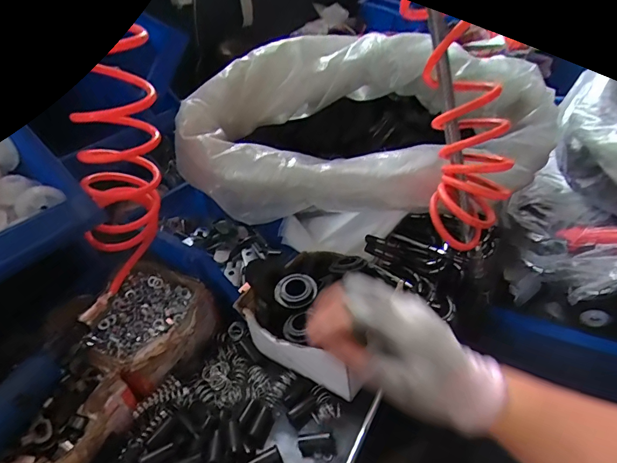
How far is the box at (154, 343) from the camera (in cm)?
48.3
